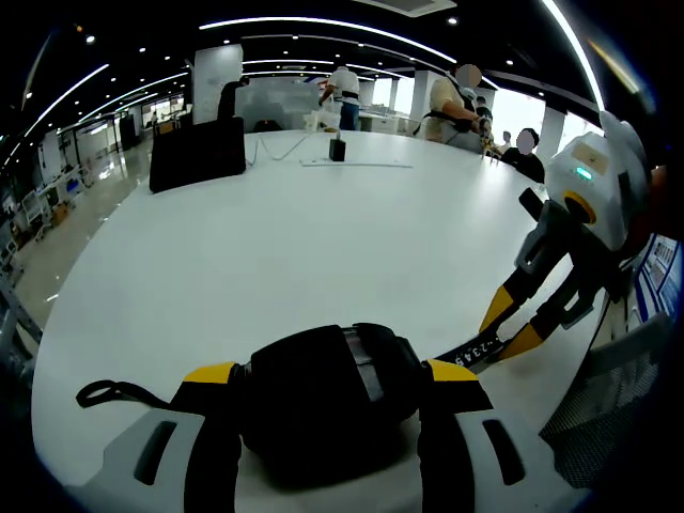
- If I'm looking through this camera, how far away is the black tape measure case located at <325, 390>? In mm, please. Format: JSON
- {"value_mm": 63}
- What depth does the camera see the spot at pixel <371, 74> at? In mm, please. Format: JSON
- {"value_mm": 5050}
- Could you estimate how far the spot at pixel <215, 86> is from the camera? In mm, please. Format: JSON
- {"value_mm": 3055}
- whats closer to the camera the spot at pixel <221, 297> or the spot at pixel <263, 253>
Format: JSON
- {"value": "spot at pixel <221, 297>"}
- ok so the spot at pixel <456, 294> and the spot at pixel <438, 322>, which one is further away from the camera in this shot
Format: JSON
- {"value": "spot at pixel <456, 294>"}
